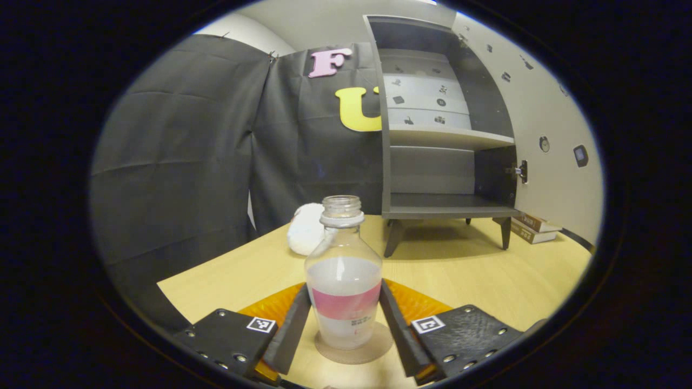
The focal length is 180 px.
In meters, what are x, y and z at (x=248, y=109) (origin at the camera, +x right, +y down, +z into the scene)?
(-0.602, -0.621, 0.823)

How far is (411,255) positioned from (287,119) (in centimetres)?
94.8

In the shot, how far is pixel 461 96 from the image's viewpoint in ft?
1.615

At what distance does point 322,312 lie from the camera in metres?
0.107

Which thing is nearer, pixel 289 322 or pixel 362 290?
pixel 289 322

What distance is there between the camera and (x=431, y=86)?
0.522 m

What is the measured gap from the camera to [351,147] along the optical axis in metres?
0.807

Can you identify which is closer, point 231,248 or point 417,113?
point 417,113

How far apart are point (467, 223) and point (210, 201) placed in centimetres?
115.8

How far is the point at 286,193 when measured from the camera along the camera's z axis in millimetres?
918

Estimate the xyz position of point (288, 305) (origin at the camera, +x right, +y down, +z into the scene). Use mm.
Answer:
(-41, 90, 98)

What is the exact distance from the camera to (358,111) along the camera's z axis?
0.768 m

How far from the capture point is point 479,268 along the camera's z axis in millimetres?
278

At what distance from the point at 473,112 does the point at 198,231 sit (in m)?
1.332

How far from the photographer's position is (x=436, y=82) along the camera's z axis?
1.683ft

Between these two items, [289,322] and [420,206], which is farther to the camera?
[420,206]

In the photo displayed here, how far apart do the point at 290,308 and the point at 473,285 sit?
0.344 metres

